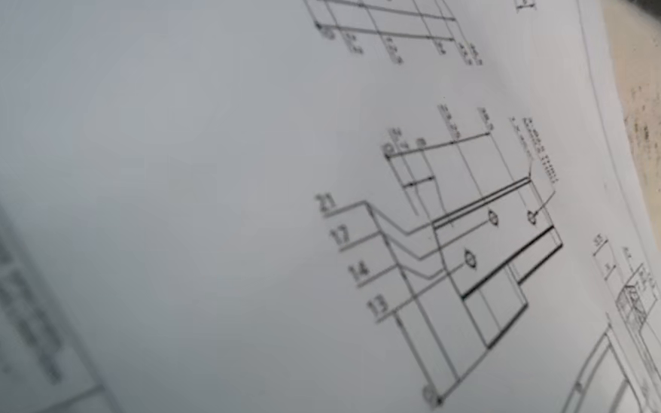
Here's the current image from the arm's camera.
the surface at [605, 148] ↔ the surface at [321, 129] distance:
10.3 cm
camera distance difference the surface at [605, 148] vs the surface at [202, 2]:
6.2 cm
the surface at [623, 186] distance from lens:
14.9 cm
